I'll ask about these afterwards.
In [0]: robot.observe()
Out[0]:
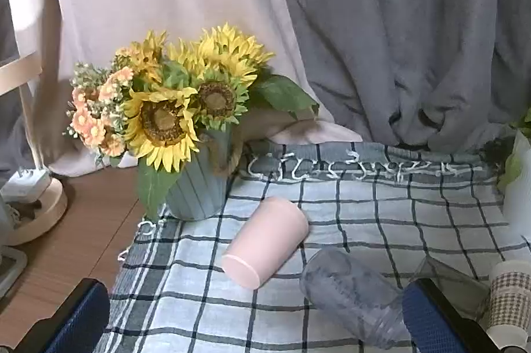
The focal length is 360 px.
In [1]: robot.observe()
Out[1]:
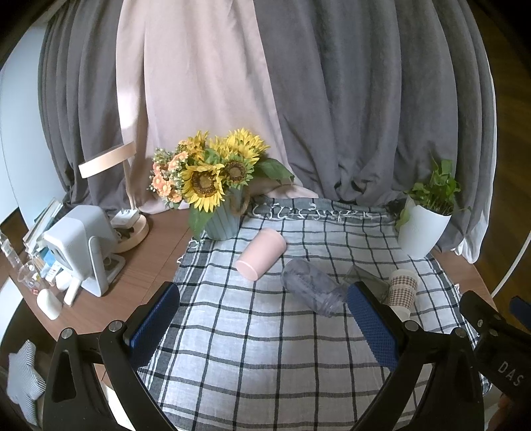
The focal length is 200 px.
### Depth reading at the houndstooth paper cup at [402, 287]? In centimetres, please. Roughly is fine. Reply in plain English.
It's about 31 cm away.

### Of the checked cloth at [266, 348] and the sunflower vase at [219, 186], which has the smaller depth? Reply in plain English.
Pretty sure it's the checked cloth.

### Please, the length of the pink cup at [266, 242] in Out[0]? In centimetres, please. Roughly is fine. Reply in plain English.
Estimated 12 cm.

